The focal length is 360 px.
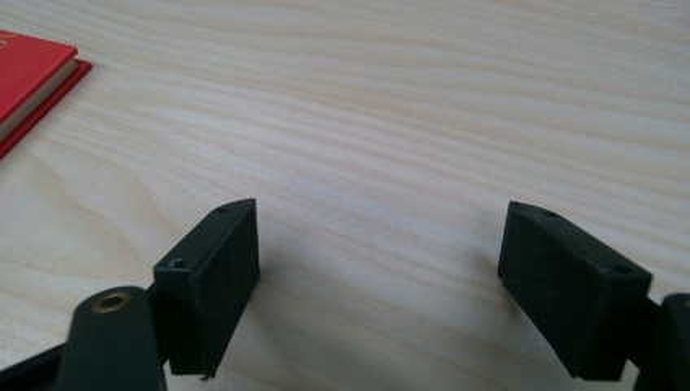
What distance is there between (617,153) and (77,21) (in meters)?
0.236

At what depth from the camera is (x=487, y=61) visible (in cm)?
15.1

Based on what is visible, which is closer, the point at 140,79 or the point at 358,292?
the point at 358,292

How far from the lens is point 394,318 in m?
0.097

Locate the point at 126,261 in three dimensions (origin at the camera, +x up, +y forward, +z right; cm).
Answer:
(-2.0, 10.6, -6.6)

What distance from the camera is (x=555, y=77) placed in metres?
0.146

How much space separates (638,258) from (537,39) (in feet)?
0.339

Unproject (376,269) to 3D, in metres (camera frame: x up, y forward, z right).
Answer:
(-0.022, 0.105, 0.010)

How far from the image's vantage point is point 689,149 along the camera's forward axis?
127 mm

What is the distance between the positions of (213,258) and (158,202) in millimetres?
64

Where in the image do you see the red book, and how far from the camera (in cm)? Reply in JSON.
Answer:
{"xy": [28, 77], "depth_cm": 13.0}

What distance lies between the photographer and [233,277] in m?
0.074

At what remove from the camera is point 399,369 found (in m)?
0.091

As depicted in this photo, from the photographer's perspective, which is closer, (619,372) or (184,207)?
(619,372)

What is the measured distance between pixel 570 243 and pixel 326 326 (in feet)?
0.204

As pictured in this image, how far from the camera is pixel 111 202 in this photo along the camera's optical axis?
0.116m

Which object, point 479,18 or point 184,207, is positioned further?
point 479,18

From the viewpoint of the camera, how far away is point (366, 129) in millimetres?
132
